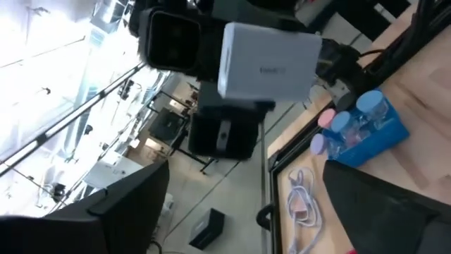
Teleop check — nudging the hand 0.01 meters forward, would it still be short of the white charger? Answer: Yes.
Need the left-right offset of the white charger wrt the fingertips. Answer: 0.011 meters to the right.
The white charger: does the gripper go up or down in its camera picture to point straight at it? Answer: Up.
